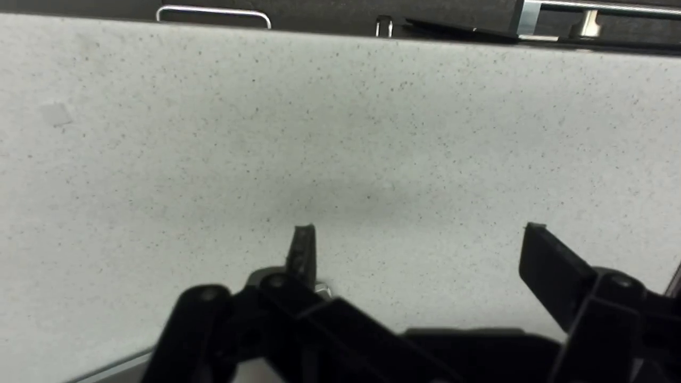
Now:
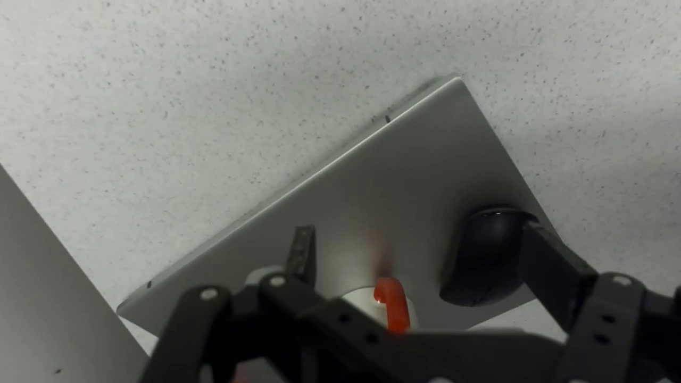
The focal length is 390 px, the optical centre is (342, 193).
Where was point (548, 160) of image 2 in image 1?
hidden
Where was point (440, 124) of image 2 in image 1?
hidden
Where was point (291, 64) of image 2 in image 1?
[208, 254]
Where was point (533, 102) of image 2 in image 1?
[379, 304]
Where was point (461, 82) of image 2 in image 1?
[326, 291]
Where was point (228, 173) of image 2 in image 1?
[141, 317]
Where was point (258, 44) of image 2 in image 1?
[187, 239]
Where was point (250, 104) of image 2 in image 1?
[171, 274]
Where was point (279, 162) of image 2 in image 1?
hidden
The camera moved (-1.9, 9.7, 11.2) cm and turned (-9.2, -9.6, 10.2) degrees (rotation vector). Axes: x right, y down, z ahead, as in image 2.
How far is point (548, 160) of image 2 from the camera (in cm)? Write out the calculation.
Match in image 1: hidden, so can't triangulate
Depth by eye ≈ 29.9 cm
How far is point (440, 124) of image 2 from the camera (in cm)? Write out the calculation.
Match in image 1: hidden, so can't triangulate
Depth by eye ≈ 26.0 cm
